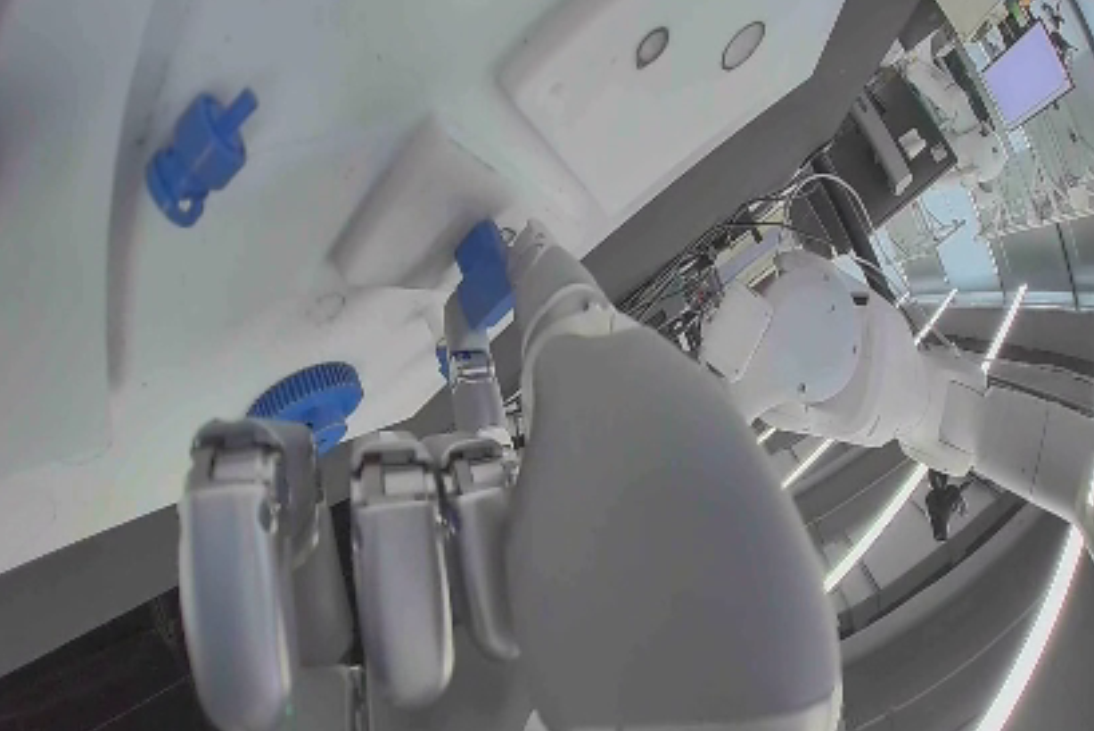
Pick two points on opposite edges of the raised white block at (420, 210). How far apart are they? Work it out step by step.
Real span ≈ 5.2 cm
Edges: (347, 286), (474, 155)
Span in the image = √((474 - 347)² + (286 - 155)²) = 182 px
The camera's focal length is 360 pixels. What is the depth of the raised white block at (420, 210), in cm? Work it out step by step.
Depth = focal length × real span / span in the image = 360 × 5.2 / 182 = 10.3 cm
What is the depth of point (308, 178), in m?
0.070
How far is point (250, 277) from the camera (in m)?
0.079
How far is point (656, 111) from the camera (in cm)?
11.9
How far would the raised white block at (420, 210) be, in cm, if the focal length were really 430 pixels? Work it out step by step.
Depth = focal length × real span / span in the image = 430 × 5.2 / 182 = 12.3 cm
